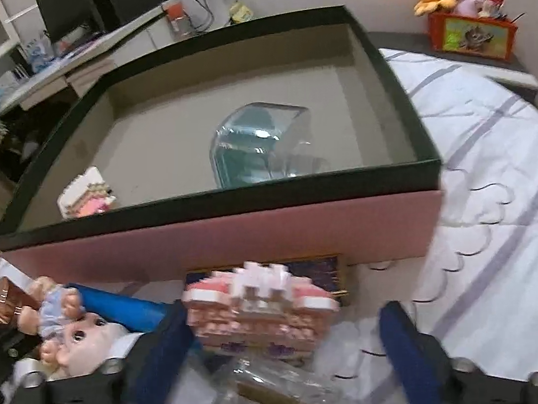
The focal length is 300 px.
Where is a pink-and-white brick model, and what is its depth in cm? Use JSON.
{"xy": [260, 308], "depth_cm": 8.9}
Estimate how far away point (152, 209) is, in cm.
11.2
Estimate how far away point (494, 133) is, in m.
0.168
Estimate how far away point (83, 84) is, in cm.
92.8
